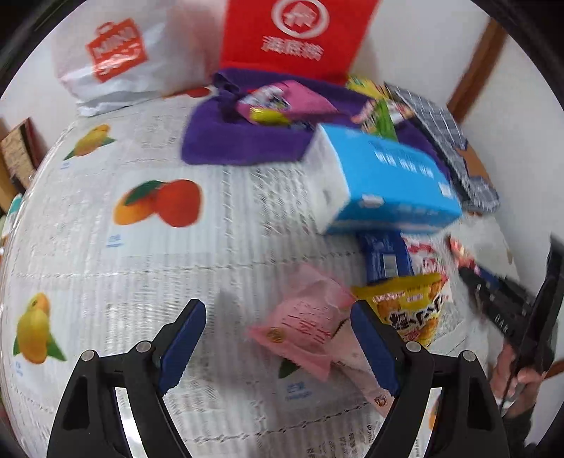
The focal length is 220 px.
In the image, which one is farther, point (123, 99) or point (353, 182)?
point (123, 99)

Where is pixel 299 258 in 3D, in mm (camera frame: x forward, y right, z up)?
(161, 16, -10)

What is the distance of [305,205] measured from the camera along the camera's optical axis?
0.615ft

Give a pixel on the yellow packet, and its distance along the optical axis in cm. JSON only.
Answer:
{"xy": [412, 310], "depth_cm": 11.0}

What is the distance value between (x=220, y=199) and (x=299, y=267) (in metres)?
0.085

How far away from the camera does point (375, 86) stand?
0.345 meters

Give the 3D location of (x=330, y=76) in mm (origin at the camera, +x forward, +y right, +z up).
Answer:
(289, 93, 294)

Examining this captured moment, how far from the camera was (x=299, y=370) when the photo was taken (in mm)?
119

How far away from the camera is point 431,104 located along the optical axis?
0.364m

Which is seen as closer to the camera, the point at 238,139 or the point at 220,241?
the point at 220,241

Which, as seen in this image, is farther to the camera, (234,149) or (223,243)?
(234,149)

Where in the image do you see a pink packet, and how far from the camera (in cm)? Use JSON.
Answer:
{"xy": [306, 323], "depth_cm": 11.9}

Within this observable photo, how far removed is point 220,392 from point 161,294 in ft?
0.241

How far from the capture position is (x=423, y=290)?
0.348ft

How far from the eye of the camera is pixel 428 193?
15.2cm

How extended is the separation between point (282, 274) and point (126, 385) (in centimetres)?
12.2

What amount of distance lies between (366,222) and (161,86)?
13.39 inches

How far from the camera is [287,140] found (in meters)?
0.186

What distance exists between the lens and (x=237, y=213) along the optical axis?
170 millimetres
